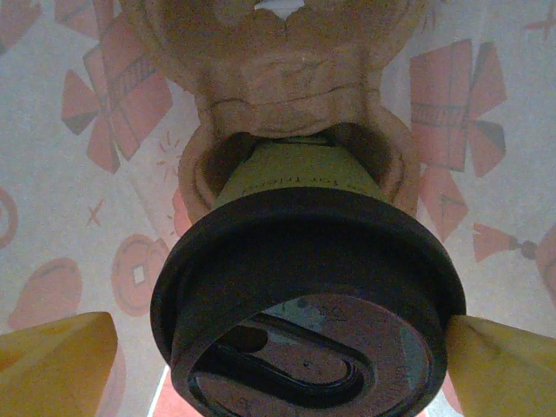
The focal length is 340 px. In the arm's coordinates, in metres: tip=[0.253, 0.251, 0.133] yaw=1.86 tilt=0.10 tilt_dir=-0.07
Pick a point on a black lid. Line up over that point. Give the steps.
Black lid: pixel (303, 292)
Where the gripper would land: (281, 330)
Error right in the picture: about 0.006 m
Error up in the picture: about 0.022 m
Picture right, in the arm's axes = (cos(yaw), sin(yaw)) = (cos(1.86), sin(1.86)) = (-0.285, 0.958)
Picture up, in the arm's axes = (-sin(yaw), cos(yaw)) = (-0.958, -0.285)
Move = error right * picture right + error up * picture up = 0.006 * (-0.285, 0.958) + 0.022 * (-0.958, -0.285) = (-0.023, -0.001) m
Goal = tip + move = (0.253, 0.251) + (-0.023, -0.001) = (0.230, 0.250) m
Distance to move = sqrt((-0.023)^2 + (-0.001)^2) = 0.023 m
Lined up already (within 0.02 m)? 0.023 >= 0.02, so no
